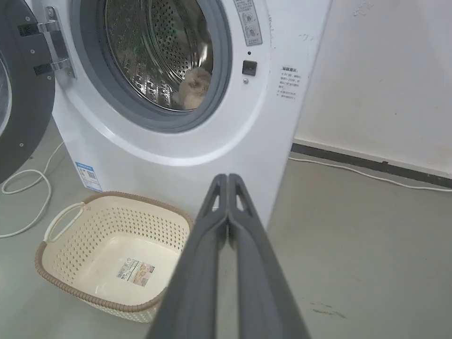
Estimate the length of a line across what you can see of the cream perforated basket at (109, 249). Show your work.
True size ≈ 25.6 cm
Opposite edges: (87, 303), (132, 194)
Size in pixels = sqrt((132 - 87)^2 + (303 - 194)^2) = 118 px
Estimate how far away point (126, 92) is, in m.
0.567
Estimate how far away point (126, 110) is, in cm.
53.7
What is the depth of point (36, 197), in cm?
77.7
